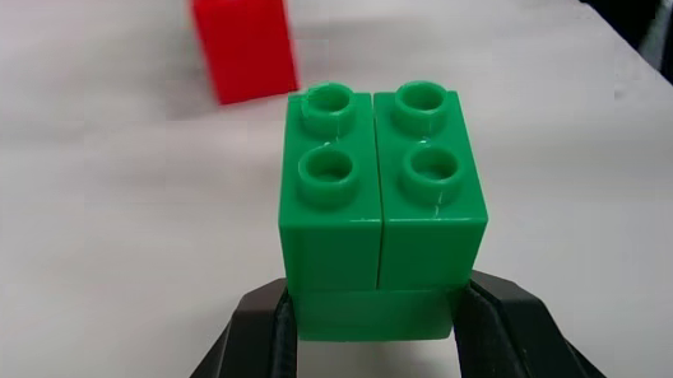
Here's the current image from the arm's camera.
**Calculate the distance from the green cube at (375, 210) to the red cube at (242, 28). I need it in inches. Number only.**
4.6

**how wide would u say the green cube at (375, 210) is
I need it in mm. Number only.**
32

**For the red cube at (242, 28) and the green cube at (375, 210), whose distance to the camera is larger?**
red cube

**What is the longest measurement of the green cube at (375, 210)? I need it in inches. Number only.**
1.9

